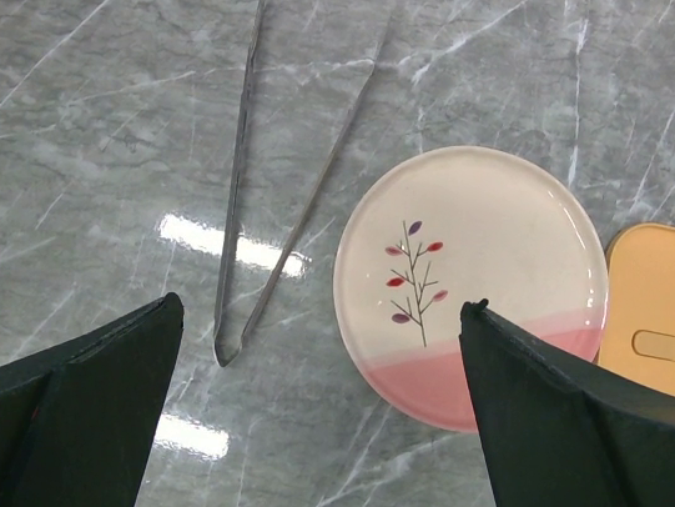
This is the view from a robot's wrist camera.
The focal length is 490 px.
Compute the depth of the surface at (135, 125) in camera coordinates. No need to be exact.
35 cm
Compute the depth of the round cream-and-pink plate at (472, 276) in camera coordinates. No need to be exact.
36 cm
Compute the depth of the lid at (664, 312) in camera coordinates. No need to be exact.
38 cm
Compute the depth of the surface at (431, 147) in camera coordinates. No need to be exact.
38 cm
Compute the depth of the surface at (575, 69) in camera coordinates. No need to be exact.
40 cm
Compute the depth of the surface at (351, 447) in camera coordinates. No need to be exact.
35 cm
